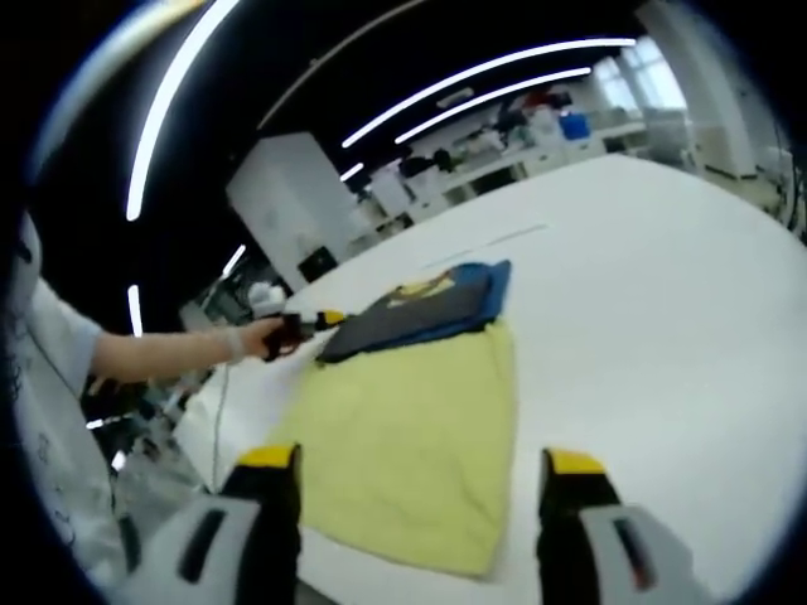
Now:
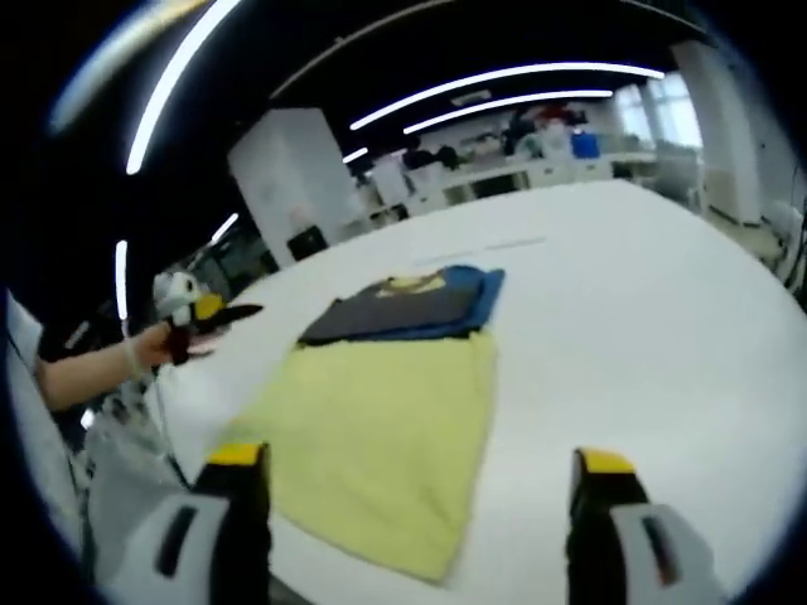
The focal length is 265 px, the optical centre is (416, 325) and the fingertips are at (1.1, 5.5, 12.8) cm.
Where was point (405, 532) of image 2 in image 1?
[442, 532]
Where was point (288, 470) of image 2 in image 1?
[320, 486]
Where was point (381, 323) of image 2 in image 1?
[396, 330]
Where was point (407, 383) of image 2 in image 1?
[429, 385]
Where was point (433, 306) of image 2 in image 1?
[444, 307]
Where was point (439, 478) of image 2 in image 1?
[470, 474]
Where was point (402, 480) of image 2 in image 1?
[435, 481]
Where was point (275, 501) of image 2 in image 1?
[305, 506]
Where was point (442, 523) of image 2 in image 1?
[481, 517]
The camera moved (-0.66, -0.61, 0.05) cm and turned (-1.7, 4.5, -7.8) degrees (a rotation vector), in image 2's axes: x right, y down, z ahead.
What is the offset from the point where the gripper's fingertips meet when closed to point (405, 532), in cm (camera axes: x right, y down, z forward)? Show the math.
In image 1: (442, 532)
Lens distortion: too large to triangulate
Depth by eye ≈ 14.0 cm
Right of the camera ≈ -0.7 cm
Down from the camera ≈ 14.2 cm
From the fingertips = (right, down, depth) - fingertips = (-0.7, 14.2, 14.0) - (1.1, 5.5, 12.8) = (-1.8, 8.7, 1.2) cm
Would the fingertips close on that exact spot? no
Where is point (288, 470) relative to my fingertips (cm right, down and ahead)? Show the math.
In image 1: (320, 486)
Lens distortion: too large to triangulate
Depth by eye ≈ 21.8 cm
Right of the camera ≈ -13.1 cm
Down from the camera ≈ 14.9 cm
From the fingertips = (right, down, depth) - fingertips = (-13.1, 14.9, 21.8) - (1.1, 5.5, 12.8) = (-14.2, 9.4, 9.0) cm
Would the fingertips close on that exact spot? no
